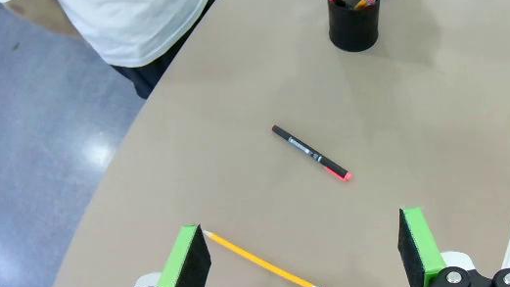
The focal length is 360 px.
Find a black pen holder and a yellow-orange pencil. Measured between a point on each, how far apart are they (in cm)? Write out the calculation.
Black pen holder: pixel (352, 31), depth ~ 51.9 cm
Yellow-orange pencil: pixel (309, 286), depth ~ 41.5 cm
Offset in the image plane ~ 35.0 cm
Depth offset = 51.9 - 41.5 = 10.4 cm
Straight-line distance = sqrt(offset in the image plane**2 + depth offset**2) = sqrt(35.0**2 + 10.4**2) = 36.5 cm
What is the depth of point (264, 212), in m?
0.471
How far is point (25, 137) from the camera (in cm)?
178.0
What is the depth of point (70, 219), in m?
1.518
